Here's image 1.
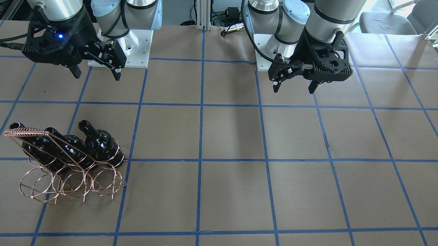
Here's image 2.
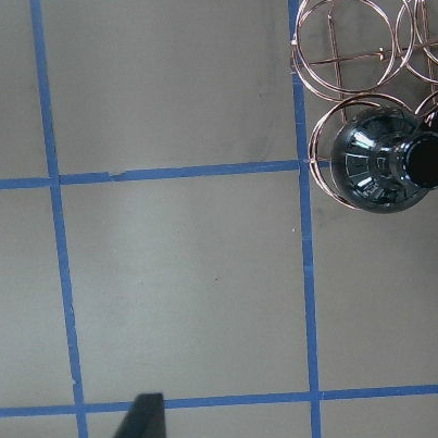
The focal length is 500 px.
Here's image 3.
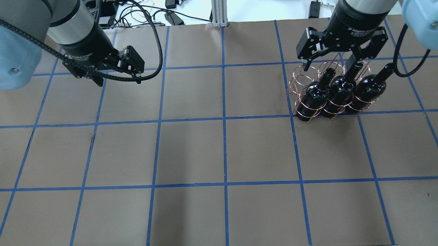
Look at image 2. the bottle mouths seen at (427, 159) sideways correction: right 58 millimetres
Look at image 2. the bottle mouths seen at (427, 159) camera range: 235 millimetres
